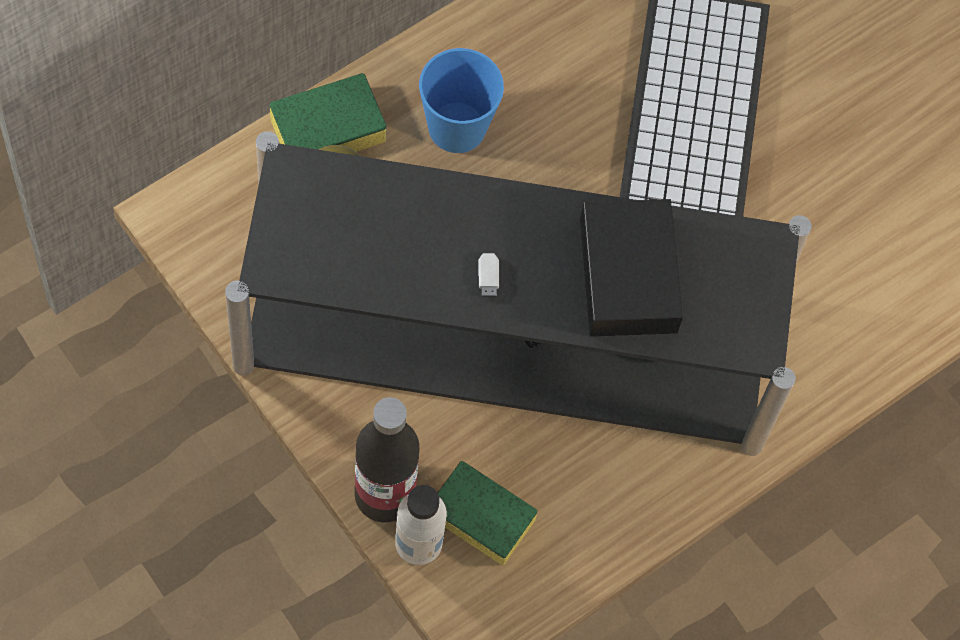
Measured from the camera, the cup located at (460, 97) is 2.63 m away.
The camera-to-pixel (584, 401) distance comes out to 2.51 m.
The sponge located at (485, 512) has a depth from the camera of 2.44 m.
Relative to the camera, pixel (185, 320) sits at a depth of 3.32 m.
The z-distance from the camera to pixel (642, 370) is 2.52 m.
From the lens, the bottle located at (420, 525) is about 2.34 m away.
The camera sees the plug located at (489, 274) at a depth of 2.35 m.
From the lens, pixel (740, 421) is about 2.51 m away.
